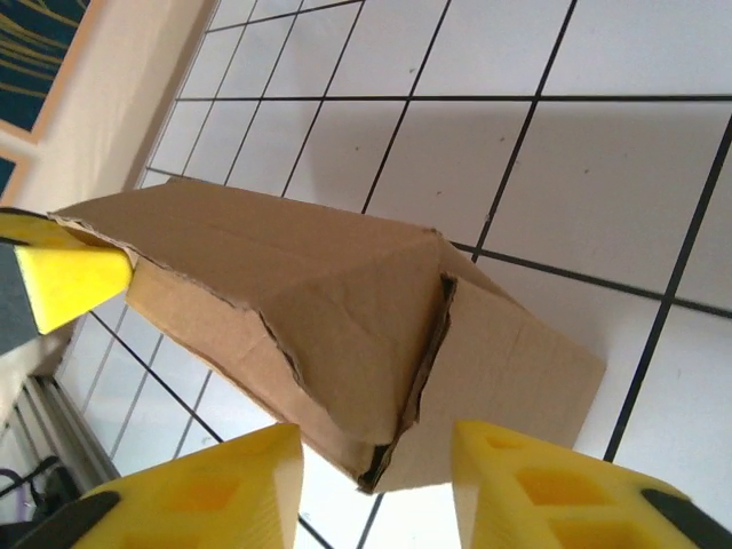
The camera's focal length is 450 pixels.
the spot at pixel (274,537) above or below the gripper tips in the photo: below
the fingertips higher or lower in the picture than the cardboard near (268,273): lower
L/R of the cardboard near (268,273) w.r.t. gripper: left
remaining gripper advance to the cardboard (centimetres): 1.7
